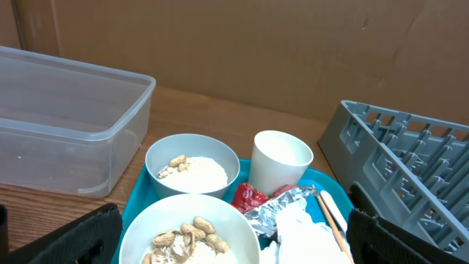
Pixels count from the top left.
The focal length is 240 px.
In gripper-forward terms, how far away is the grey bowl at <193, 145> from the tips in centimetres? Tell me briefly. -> About 23.6 centimetres along the axis.
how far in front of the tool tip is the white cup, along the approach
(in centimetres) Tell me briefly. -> 16.1 centimetres from the fingertips.
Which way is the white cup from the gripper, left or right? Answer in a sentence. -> That's right.
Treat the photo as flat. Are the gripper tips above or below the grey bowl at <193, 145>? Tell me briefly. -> In the photo, the gripper tips are below the grey bowl at <193, 145>.
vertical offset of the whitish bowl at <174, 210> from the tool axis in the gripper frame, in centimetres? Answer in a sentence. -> Move 10.7 centimetres down.
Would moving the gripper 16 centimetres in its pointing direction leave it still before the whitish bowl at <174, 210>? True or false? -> False
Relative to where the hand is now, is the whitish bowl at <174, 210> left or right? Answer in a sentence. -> Pretty sure it's left.
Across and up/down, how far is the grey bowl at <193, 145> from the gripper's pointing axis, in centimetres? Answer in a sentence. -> It's 6.1 centimetres left and 9.9 centimetres down in the gripper's frame.
